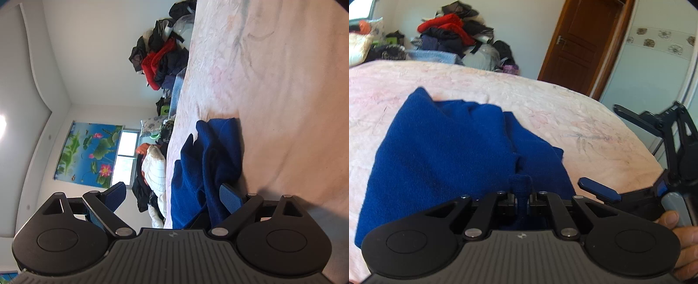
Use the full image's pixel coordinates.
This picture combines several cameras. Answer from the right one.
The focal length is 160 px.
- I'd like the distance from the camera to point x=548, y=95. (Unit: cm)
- 55.6 centimetres.
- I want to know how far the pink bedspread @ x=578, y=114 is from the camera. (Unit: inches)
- 19.4 inches.
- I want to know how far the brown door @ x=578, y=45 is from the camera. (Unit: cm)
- 195.7 centimetres.
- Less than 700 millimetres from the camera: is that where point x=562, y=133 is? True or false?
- True.
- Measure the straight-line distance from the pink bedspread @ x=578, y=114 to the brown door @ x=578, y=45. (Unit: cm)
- 208.6 centimetres.
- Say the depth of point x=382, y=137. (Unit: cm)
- 18.5 centimetres.
